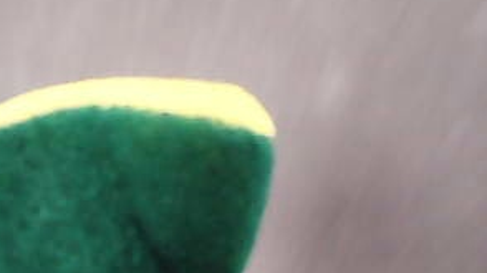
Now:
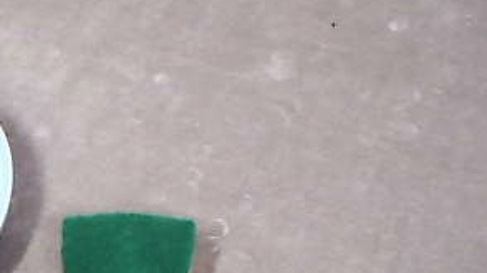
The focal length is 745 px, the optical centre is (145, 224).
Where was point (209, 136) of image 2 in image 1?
hidden
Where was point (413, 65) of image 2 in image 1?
out of view
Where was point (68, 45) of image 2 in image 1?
[47, 57]
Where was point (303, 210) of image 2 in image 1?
out of view
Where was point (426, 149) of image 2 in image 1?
out of view
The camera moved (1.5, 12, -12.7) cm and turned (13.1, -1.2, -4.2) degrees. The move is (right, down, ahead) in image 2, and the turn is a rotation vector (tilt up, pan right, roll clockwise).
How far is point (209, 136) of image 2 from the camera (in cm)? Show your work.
Match in image 1: hidden, so can't triangulate
Depth: about 44.4 cm
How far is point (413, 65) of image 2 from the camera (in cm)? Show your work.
Match in image 1: out of view, so can't triangulate
Depth: about 46.8 cm
